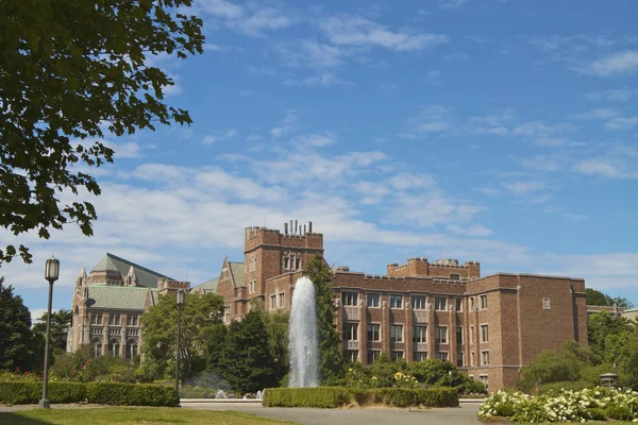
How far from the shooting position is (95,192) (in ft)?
37.3

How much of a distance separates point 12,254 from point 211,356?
172ft

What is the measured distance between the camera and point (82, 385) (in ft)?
82.7

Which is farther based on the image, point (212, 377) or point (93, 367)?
point (93, 367)

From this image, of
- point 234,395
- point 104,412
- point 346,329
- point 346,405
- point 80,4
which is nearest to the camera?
point 80,4

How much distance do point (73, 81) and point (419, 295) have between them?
66.4 metres

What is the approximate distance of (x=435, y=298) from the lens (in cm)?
7425

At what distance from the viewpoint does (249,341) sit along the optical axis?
60.2m

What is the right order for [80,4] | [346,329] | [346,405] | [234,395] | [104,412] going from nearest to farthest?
[80,4] < [104,412] < [346,405] < [234,395] < [346,329]

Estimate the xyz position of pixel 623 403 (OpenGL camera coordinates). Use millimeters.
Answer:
(9391, -5883, -23797)

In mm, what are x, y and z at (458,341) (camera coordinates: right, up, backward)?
(13482, -12457, -74438)

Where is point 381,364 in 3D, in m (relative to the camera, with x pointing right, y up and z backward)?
(5.17, -12.67, -64.12)

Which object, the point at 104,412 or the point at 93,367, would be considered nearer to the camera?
the point at 104,412

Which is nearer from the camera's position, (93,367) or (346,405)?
(346,405)

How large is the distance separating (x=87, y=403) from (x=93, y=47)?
17678 millimetres

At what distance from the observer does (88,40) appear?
10352 mm

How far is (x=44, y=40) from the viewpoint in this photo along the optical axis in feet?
27.4

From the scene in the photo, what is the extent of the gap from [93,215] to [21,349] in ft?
191

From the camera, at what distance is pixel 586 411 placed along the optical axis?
930 inches

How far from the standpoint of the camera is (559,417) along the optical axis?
2288 cm

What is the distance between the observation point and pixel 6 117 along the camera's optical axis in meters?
10.2

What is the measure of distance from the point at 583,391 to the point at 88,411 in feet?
50.2

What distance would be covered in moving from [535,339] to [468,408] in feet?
128
